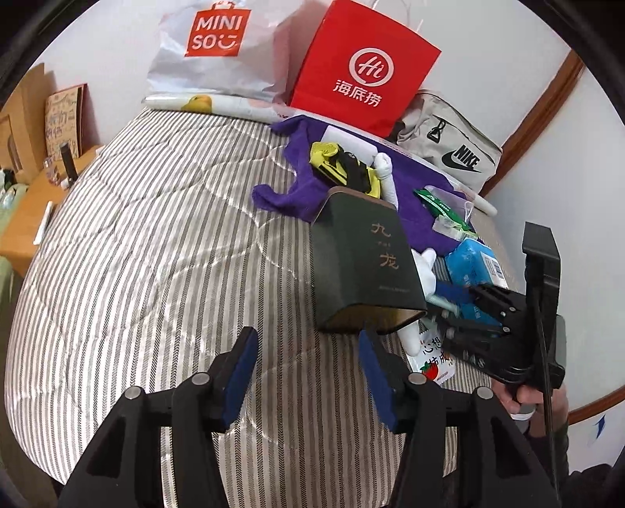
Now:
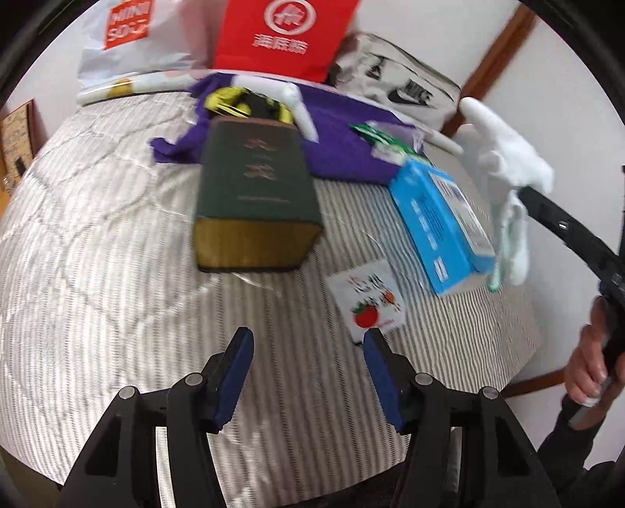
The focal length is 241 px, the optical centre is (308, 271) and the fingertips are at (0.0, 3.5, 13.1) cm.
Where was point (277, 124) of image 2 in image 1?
[384, 203]
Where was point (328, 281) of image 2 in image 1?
[408, 345]
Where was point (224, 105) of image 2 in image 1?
[326, 164]
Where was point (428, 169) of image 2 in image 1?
[480, 248]
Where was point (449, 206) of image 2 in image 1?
[493, 285]
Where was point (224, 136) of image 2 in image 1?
[348, 214]
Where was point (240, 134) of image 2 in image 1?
[362, 213]
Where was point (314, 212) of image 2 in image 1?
[423, 301]
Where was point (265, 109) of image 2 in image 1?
[360, 174]
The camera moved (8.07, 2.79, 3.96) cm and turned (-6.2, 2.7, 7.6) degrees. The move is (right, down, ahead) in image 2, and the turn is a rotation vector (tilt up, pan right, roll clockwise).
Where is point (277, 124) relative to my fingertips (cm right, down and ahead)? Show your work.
Match in image 1: (384, 203)
Lens distortion: too large to triangulate
Estimated depth ≈ 17.8 cm
Right of the camera ≈ -2.7 cm
Down from the camera ≈ -12.6 cm
From the fingertips = (right, down, depth) - fingertips = (-2.7, -12.6, 17.8) - (0.0, 3.5, 13.1) = (-2.7, -16.1, 4.7) cm
Between the fingers? no
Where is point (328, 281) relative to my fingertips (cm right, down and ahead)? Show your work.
Match in image 1: (408, 345)
Lens distortion: too large to triangulate
Estimated depth ≈ 19.7 cm
Right of the camera = (x - centre x) · depth / focal length = (328 - 308) · 19.7 / 241 = 1.6 cm
Down from the camera = (y - centre y) · depth / focal length = (281 - 271) · 19.7 / 241 = 0.8 cm
From the fingertips = (right, down, depth) - fingertips = (1.6, 0.8, 19.7) - (0.0, 3.5, 13.1) = (1.6, -2.7, 6.6) cm
Between the fingers? no
